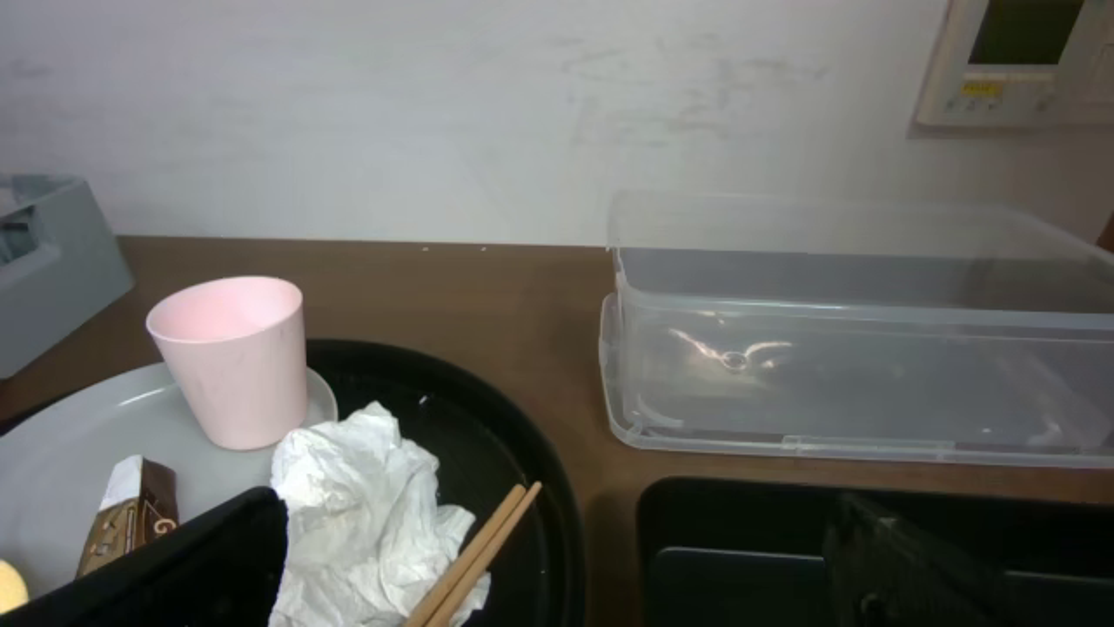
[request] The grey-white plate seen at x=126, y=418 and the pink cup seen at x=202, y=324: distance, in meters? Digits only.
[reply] 0.089
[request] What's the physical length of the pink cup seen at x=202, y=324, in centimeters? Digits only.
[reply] 10.0
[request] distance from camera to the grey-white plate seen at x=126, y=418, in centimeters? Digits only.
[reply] 35.2
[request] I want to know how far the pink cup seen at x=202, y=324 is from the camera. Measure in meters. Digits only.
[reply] 0.331
